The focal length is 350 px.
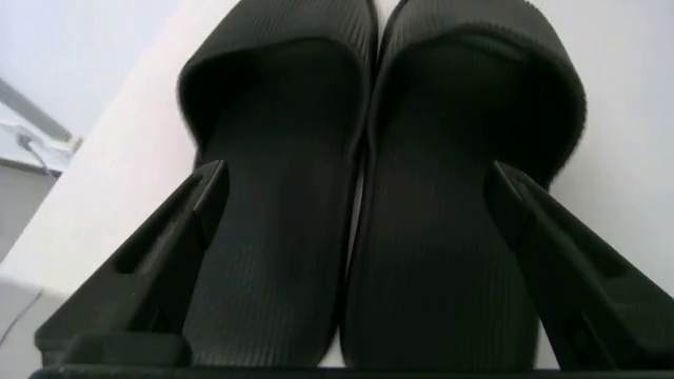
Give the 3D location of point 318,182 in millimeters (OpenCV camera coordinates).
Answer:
(-9, -3, 186)

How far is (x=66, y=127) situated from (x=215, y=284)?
0.527 m

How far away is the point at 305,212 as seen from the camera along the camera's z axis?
180 mm

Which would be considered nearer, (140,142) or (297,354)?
(297,354)

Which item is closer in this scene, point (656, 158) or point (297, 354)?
point (297, 354)

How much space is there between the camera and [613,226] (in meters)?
0.197

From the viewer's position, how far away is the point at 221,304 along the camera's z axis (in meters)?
0.161

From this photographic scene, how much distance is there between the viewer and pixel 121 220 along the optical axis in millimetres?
222

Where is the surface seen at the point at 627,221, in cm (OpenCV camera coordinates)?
(17.0, 1.9, 19.8)

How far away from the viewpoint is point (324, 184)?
0.607 feet

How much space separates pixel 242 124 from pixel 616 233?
22.3 cm

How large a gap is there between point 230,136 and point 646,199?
252 millimetres

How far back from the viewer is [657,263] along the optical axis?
18.4 cm

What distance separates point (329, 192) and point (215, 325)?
0.276 feet

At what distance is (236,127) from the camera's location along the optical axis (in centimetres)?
19.9

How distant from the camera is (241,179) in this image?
188 mm
